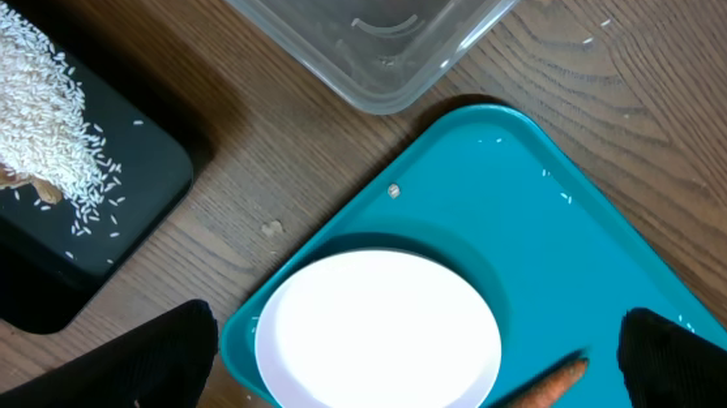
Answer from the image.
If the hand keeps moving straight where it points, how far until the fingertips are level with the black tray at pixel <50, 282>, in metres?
0.172
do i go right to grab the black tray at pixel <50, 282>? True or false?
false
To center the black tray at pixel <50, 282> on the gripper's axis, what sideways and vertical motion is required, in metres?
left by 0.272; down by 0.136
